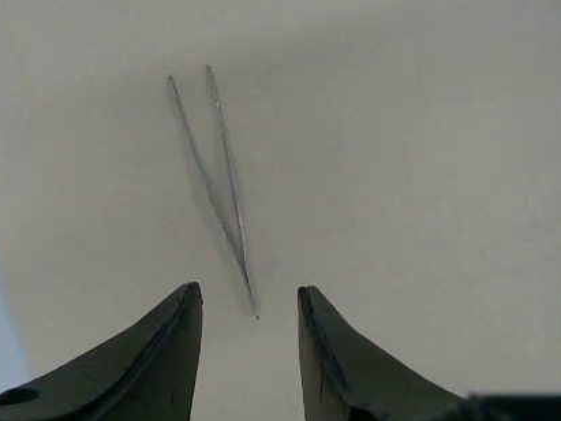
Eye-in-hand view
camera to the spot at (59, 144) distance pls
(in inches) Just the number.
10.9
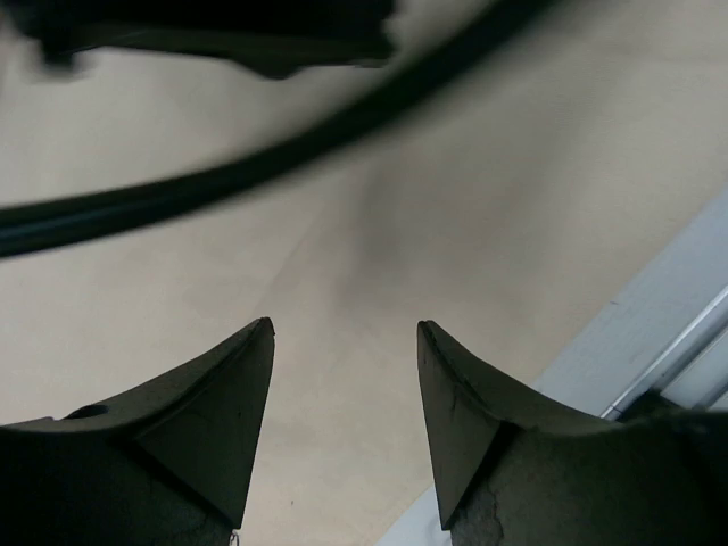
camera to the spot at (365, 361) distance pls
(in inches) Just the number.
10.3
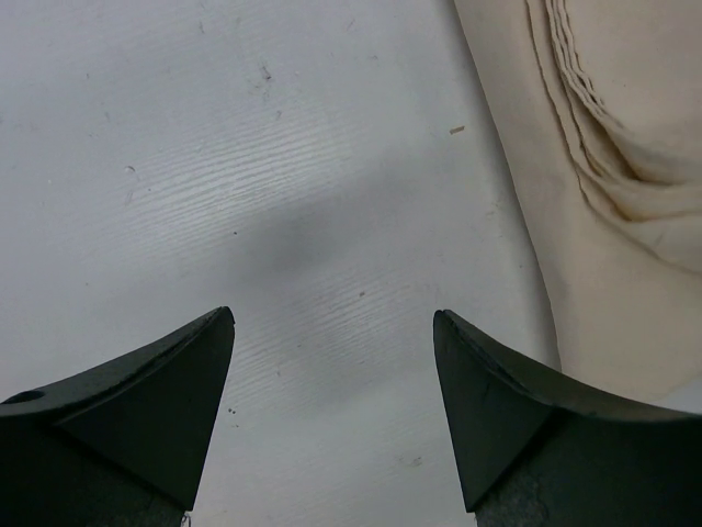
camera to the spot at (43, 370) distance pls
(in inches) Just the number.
9.9
